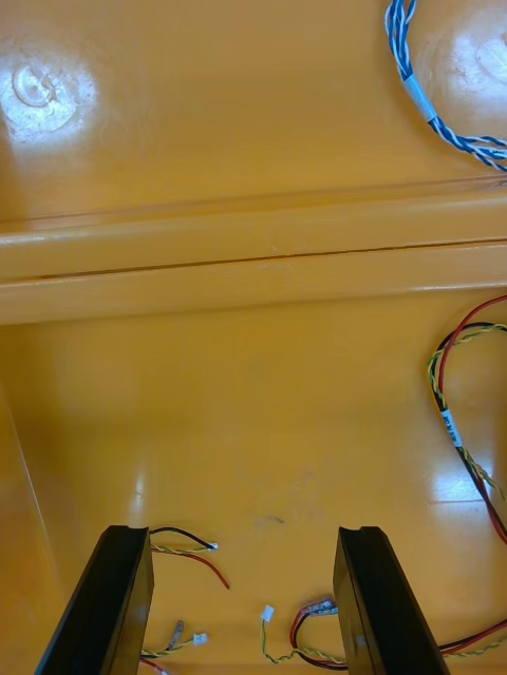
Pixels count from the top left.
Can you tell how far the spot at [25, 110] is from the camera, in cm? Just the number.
18.3
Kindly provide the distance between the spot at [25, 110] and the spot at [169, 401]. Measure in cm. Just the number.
15.2
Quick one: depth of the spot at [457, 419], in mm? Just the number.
219
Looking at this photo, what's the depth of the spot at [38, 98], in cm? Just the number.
18.1
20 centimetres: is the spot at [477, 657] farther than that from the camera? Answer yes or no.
Yes.
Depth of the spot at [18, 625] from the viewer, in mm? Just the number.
230
